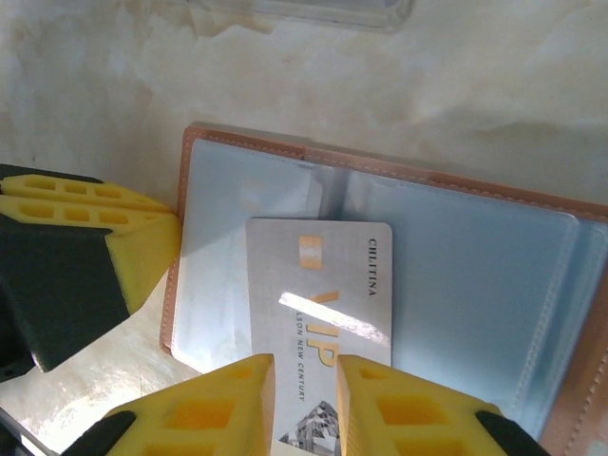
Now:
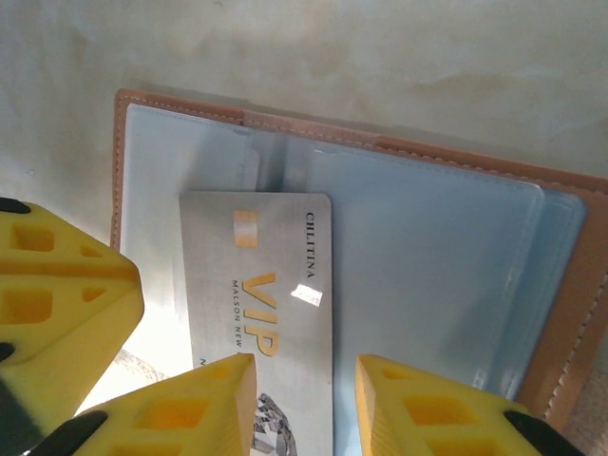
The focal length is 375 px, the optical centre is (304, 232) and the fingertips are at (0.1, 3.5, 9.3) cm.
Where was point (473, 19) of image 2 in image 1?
[528, 77]
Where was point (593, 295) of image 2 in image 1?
out of view
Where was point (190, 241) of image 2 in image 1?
[255, 263]
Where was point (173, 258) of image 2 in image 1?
[236, 279]
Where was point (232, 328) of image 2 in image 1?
[294, 341]
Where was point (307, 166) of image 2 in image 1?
[366, 198]
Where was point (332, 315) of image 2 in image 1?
[391, 330]
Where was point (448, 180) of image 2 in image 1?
[494, 211]
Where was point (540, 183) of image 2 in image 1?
[574, 213]
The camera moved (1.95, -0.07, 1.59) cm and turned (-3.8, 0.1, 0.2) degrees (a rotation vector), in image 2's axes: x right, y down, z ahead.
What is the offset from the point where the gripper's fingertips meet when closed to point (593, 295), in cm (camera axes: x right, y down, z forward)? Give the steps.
Same point in image 1: out of view, so can't triangulate
Estimated depth ≈ 7.9 cm
Right of the camera = (x - centre x) · depth / focal length = (593 - 304) · 7.9 / 375 = 6.1 cm
Down from the camera = (y - centre y) · depth / focal length = (295 - 232) · 7.9 / 375 = 1.3 cm
From the fingertips = (right, down, depth) - fingertips = (6.1, 1.3, 7.9) - (0.1, 3.5, 9.3) = (6.0, -2.2, -1.4) cm
Between the fingers? no
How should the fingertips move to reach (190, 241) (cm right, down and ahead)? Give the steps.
Same point in image 1: (255, 263)
Lens distortion: small
Without the rotation = (255, 263) rotated by (3.8, -0.1, -0.2) degrees = (255, 238)
Parallax in x = 255 - 190 = 65 px
Pixels from centre = 255 - 304 = -49 px
Depth = (focal length · move right - pixels from centre · move ahead) / parallax = (375 · 1.95 - (-49) · 1.59) / 65 = (731.25 - (-77.91)) / 65 = 809.16 / 65 = 12.4 cm
Right of the camera = (x - centre x) · depth / focal length = (190 - 304) · 12.4 / 375 = -3.8 cm
Down from the camera = (y - centre y) · depth / focal length = (241 - 232) · 12.4 / 375 = 0.3 cm
From the fingertips = (right, down, depth) - fingertips = (-3.8, 0.3, 12.4) - (0.1, 3.5, 9.3) = (-3.9, -3.2, 3.1) cm
Between the fingers? no
